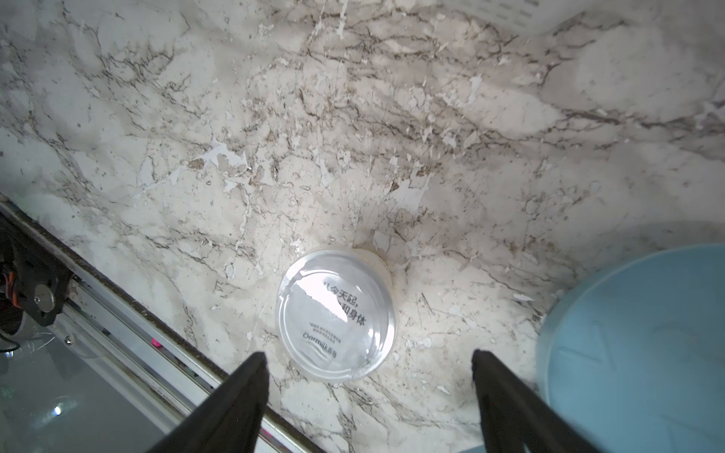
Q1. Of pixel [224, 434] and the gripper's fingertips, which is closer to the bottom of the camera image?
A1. pixel [224, 434]

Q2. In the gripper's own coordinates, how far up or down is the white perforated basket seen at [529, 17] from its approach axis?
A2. up by 12.4 centimetres

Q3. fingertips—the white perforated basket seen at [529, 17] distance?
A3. 20.3 centimetres

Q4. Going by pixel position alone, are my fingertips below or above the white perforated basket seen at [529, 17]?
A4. below

